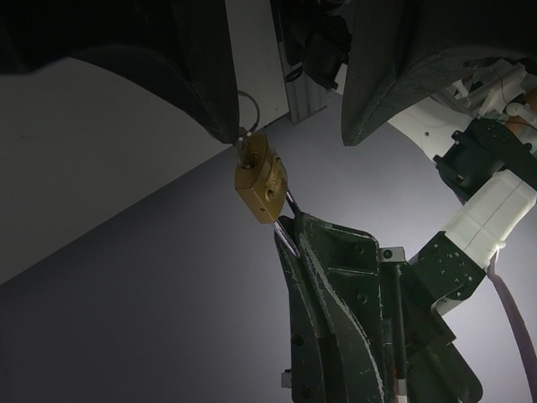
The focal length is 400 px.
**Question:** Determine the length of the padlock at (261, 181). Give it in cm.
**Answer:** About 3.8 cm

